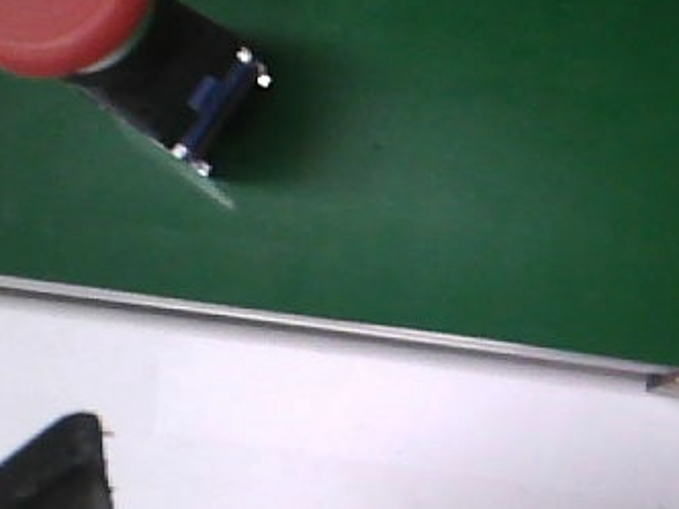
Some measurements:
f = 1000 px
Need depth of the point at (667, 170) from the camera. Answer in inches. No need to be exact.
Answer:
The camera is 9 in from the point at (667, 170).
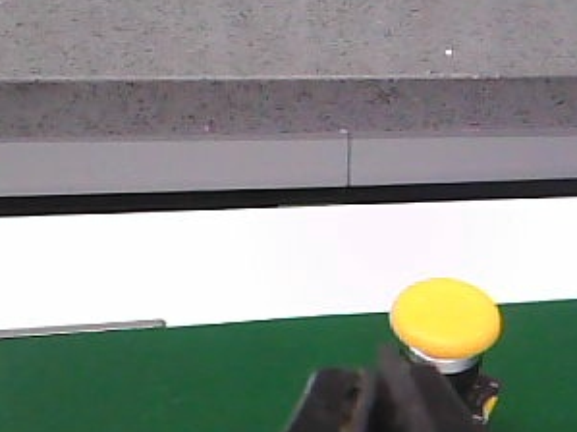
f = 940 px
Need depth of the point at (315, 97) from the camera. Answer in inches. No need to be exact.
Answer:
The camera is 23 in from the point at (315, 97).
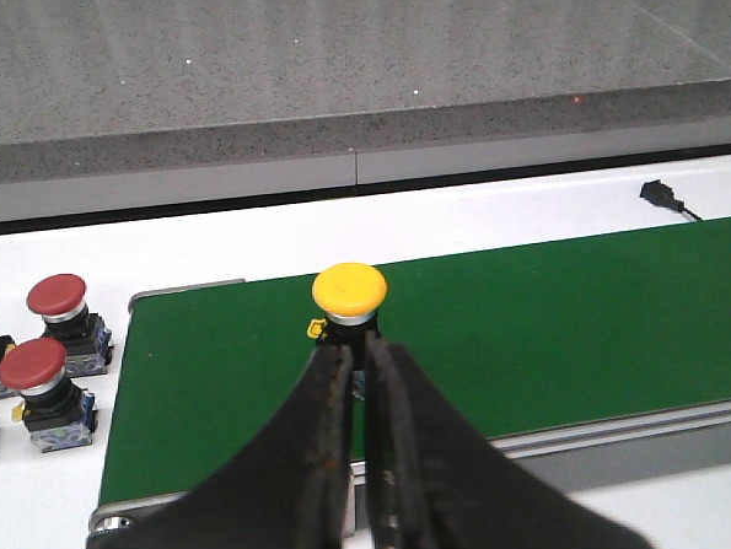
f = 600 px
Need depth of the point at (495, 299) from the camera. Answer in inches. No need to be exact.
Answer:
The camera is 16 in from the point at (495, 299).
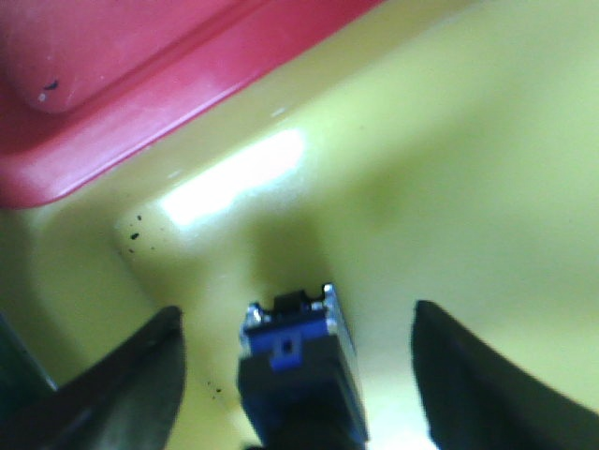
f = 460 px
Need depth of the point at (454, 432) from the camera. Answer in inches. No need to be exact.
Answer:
The camera is 4 in from the point at (454, 432).
